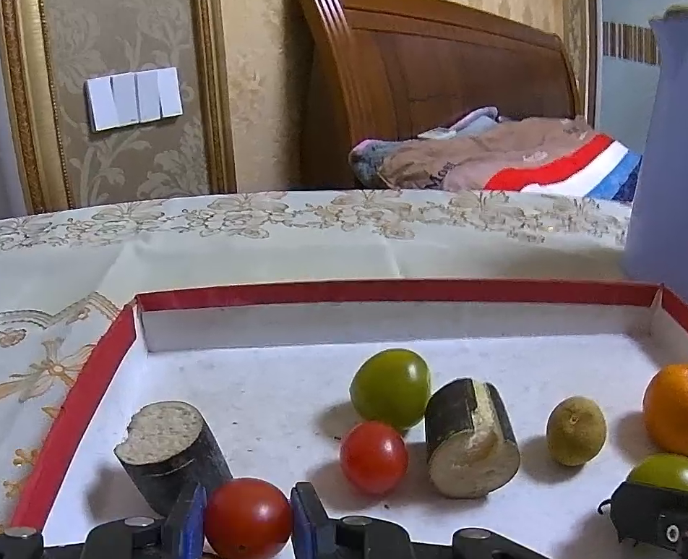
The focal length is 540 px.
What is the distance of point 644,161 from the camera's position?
1.285ft

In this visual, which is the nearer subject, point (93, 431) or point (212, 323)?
point (93, 431)

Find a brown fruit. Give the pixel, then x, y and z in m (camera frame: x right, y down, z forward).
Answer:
[576, 432], at (0.096, 0.057, 0.199)

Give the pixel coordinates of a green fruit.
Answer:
[670,473]

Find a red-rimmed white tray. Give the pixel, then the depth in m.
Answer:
(397, 292), 0.286 m

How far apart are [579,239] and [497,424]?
1.141 ft

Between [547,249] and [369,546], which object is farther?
[547,249]

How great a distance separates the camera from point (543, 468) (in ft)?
0.680

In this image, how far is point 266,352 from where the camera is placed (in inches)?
10.93

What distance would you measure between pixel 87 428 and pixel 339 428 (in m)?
0.106

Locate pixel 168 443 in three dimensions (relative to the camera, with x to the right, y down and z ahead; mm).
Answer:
(-58, 54, 168)

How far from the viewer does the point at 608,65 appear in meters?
3.128

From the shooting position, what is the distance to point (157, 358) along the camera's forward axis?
0.270m

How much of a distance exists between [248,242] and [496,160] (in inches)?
33.78

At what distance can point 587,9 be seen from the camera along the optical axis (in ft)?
8.597

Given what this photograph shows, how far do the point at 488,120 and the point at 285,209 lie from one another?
1.207m

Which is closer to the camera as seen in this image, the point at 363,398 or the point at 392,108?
the point at 363,398

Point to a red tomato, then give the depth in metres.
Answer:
[249, 515], 0.123 metres

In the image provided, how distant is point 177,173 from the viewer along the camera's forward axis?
951 millimetres

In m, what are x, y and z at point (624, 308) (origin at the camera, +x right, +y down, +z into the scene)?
(0.176, 0.011, 0.305)

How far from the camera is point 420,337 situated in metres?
0.292
